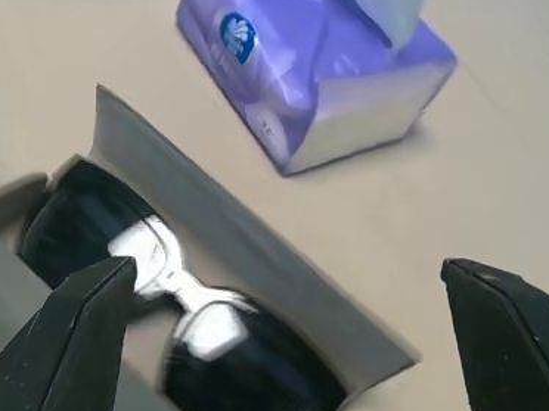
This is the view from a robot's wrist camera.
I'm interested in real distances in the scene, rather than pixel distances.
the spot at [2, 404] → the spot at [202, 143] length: 22.3 cm
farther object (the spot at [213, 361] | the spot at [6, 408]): The spot at [213, 361]
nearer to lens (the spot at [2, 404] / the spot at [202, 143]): The spot at [2, 404]
